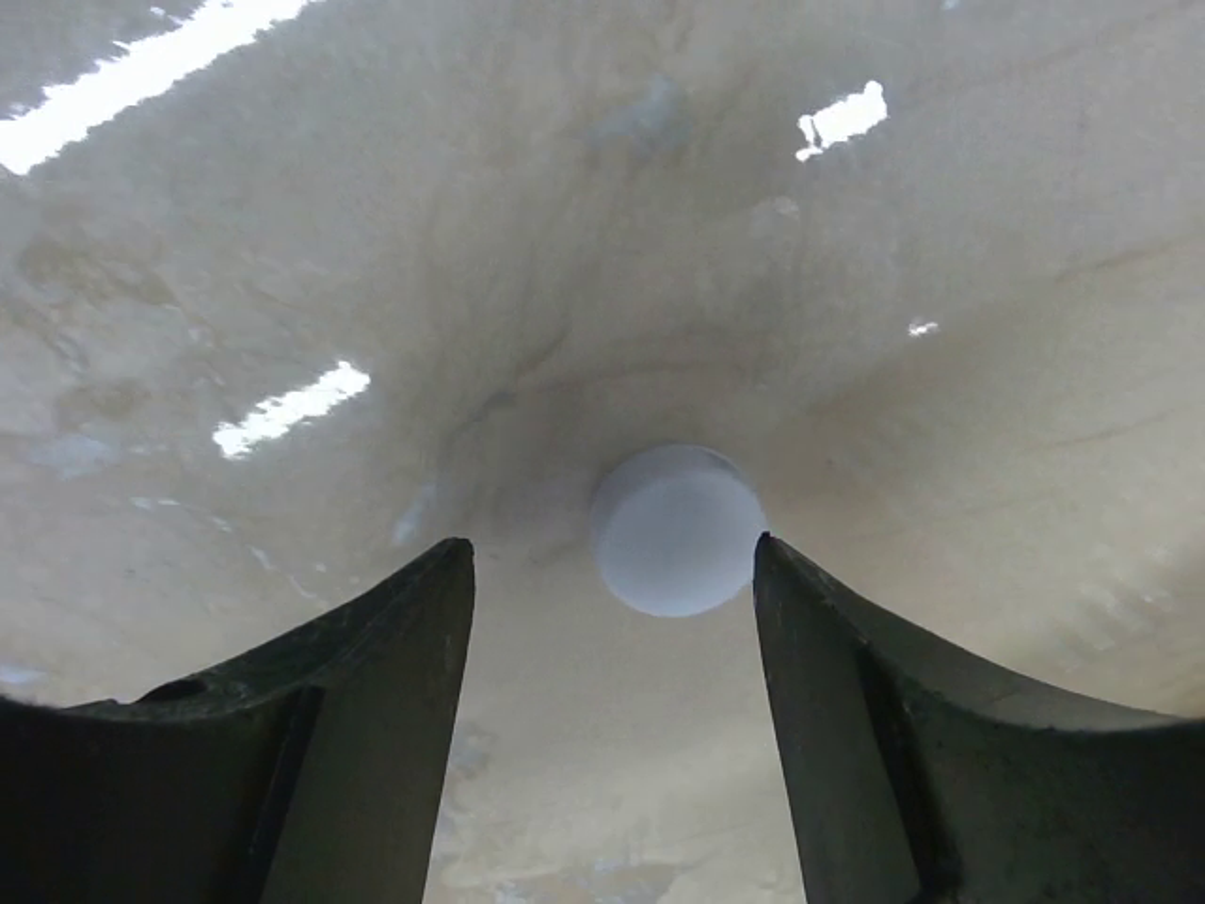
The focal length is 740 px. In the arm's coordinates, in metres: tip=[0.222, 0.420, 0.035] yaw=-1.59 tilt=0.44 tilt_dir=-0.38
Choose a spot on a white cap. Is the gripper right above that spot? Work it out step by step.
White cap: at (674, 516)
Where the gripper would land: (597, 506)
Error right in the picture ≈ 0.017 m
Error up in the picture ≈ -0.003 m
Picture right, in the arm's axes = (cos(yaw), sin(yaw)) = (cos(-1.59), sin(-1.59)) = (-0.019, -1.000)
Picture up, in the arm's axes = (-sin(yaw), cos(yaw)) = (1.000, -0.019)
Move = error right * picture right + error up * picture up = 0.017 * (-0.019, -1.000) + (-0.003) * (1.000, -0.019) = (-0.003, -0.017) m
New position = tip + move = (0.222, 0.420) + (-0.003, -0.017) = (0.219, 0.403) m
Length of the move = sqrt((-0.003)^2 + (-0.017)^2) = 0.017 m
Lined up (within 0.02 m)? 0.017 < 0.02, so yes
